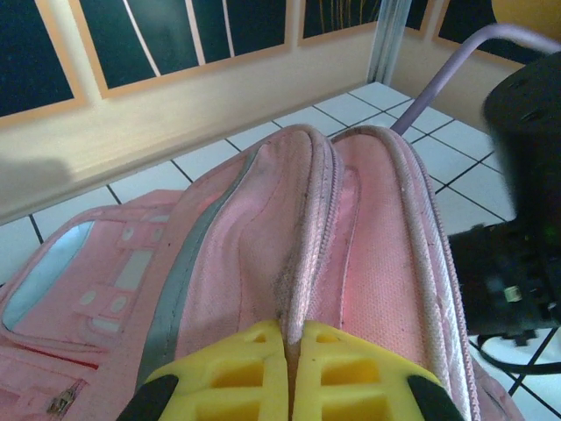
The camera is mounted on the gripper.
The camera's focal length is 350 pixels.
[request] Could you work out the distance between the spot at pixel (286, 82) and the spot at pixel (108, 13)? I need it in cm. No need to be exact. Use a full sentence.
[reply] The straight-line distance between the spot at pixel (286, 82) and the spot at pixel (108, 13) is 33 cm.
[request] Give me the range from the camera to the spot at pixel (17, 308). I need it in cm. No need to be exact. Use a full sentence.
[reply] In camera coordinates, the spot at pixel (17, 308) has a depth of 34 cm.
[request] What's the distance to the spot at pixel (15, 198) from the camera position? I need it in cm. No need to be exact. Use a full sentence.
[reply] The spot at pixel (15, 198) lies at roughly 46 cm from the camera.
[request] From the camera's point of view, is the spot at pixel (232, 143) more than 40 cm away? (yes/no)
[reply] yes
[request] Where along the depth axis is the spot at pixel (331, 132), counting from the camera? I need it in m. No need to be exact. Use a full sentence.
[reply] Along the camera's viewing axis, the spot at pixel (331, 132) is 0.61 m out.
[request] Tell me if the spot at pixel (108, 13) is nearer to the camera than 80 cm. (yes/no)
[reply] yes
